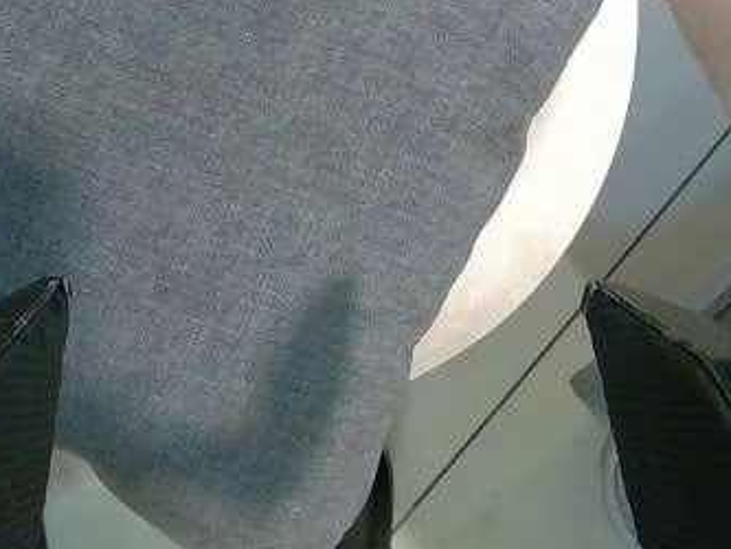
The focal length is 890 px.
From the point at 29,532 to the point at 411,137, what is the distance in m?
0.106

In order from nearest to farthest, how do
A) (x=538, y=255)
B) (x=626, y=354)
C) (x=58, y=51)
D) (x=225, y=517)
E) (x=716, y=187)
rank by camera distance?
1. (x=626, y=354)
2. (x=58, y=51)
3. (x=225, y=517)
4. (x=538, y=255)
5. (x=716, y=187)

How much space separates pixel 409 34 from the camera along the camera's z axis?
16.6 centimetres

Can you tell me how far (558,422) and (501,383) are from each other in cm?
5.1

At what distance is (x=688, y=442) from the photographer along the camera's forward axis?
9.4 centimetres

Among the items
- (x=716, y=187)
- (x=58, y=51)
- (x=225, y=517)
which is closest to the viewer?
(x=58, y=51)

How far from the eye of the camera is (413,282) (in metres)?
0.185

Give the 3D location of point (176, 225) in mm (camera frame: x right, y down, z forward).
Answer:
(-35, -9, 164)

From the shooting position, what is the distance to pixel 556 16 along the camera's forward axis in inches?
7.12

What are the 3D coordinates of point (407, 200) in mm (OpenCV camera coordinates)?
(8, -15, 177)

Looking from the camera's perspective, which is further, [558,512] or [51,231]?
[558,512]

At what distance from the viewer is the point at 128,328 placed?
169 millimetres

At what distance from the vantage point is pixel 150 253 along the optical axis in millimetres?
165

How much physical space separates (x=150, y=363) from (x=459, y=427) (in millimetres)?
574

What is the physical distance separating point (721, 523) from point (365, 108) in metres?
0.100

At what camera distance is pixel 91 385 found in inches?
6.88

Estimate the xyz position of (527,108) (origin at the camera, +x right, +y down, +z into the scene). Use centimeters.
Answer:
(3.3, -3.5, 18.8)

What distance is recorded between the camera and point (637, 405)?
107 mm

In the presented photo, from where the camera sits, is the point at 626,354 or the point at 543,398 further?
the point at 543,398

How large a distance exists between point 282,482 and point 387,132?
0.249 ft

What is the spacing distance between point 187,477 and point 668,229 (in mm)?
586

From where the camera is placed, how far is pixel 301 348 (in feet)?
0.585
